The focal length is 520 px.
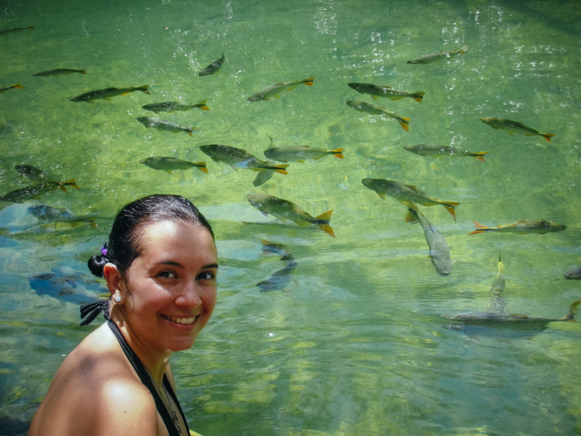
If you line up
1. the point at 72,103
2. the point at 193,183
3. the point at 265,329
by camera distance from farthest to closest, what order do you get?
the point at 72,103
the point at 193,183
the point at 265,329

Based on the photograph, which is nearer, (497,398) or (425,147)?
(497,398)

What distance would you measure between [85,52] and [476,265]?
299 inches

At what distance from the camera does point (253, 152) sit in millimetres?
6805

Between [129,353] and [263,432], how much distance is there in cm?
158

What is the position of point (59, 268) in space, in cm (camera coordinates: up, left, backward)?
(-46, 210, -474)

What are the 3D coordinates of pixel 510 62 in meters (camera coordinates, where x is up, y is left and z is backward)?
(2.50, -3.56, -8.40)

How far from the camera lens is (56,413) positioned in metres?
1.47

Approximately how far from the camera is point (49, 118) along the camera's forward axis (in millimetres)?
7711

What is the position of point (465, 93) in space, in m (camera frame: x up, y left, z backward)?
(1.88, -2.65, -7.88)

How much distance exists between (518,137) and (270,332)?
497cm

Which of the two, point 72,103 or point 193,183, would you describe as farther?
point 72,103

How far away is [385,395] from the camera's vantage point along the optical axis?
3.40 meters

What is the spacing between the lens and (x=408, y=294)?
180 inches

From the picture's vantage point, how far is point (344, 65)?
852cm

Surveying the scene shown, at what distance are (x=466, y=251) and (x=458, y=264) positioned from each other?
27 centimetres

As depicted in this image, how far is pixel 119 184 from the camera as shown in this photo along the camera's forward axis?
631 centimetres

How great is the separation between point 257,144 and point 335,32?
11.9ft

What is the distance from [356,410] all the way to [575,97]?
6.49 m

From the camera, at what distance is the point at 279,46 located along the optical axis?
9148 mm

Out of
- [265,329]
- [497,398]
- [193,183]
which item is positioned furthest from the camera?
[193,183]

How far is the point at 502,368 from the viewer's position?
3.68m

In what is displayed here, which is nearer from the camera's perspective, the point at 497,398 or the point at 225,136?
the point at 497,398
